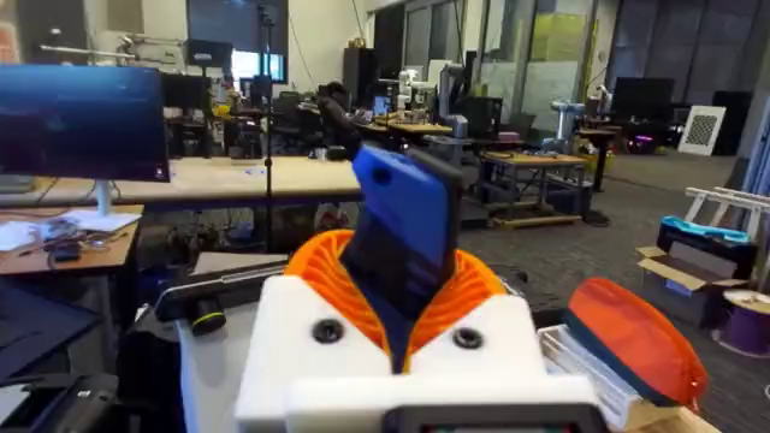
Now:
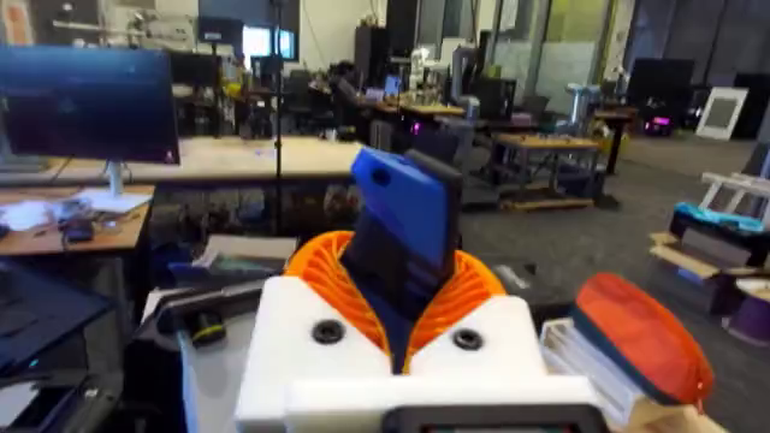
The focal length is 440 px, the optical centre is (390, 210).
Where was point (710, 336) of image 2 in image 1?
[701, 347]
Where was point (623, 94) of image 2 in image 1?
[606, 112]
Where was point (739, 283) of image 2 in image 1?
[727, 294]
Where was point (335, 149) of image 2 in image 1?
[325, 168]
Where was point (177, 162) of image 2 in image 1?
[167, 181]
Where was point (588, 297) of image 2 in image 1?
[581, 302]
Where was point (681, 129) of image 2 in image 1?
[664, 146]
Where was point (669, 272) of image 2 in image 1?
[658, 285]
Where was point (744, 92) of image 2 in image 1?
[722, 110]
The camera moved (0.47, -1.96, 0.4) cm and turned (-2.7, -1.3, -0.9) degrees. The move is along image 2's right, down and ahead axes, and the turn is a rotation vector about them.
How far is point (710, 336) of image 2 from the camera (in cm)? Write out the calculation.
Match in image 1: (701, 347)
Lens distortion: small
Corrected for the turn = (701, 347) rotated by (2.7, 1.3, 0.9) degrees = (710, 332)
Disparity in y = 332 - 336 = -4 px, too small to triangulate
Depth by eye: about 247.6 cm
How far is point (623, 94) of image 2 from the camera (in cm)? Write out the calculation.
Match in image 1: (606, 112)
Lens distortion: small
Corrected for the turn = (606, 112) rotated by (2.7, 1.3, 0.9) degrees = (623, 92)
Disparity in y = 92 - 94 = -2 px, too small to triangulate
Depth by eye: about 646.5 cm
